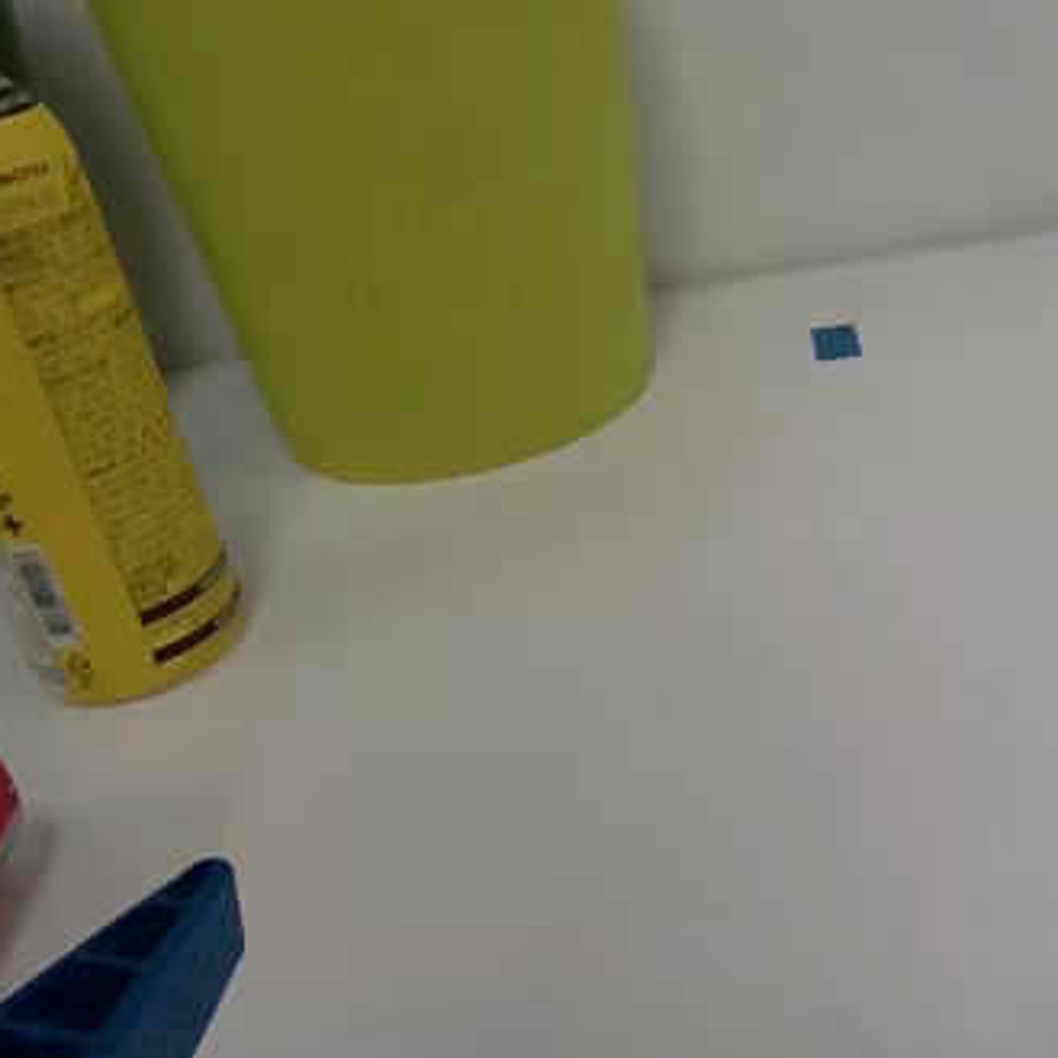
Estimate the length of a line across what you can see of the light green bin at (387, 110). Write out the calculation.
True size ≈ 16.8 cm
Edge pixels: (155, 159), (627, 96)
Size in pixels = √((627 - 155)² + (159 - 96)²) = 476 px
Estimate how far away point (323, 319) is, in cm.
44.0
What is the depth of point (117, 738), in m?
0.355
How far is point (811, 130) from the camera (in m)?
0.593
